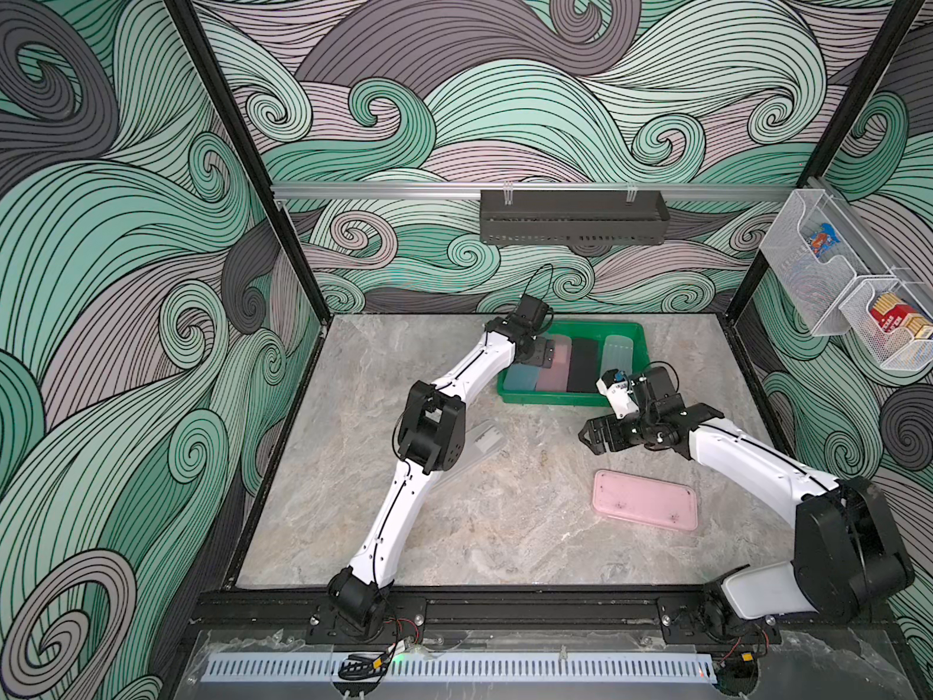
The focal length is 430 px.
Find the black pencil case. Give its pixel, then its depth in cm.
(584, 364), 110.6 cm
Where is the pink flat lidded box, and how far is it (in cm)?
(669, 505), 85.5 cm
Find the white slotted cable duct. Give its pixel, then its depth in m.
(675, 667), 0.711 m
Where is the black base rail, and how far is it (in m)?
(418, 619), 0.744 m
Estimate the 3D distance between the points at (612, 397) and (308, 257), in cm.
85.9
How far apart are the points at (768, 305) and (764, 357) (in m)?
0.137
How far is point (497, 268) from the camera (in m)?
1.165
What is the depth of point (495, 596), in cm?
77.4
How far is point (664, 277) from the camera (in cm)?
118.4
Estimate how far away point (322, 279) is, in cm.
118.2
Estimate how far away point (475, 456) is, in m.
0.946
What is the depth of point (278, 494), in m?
0.903
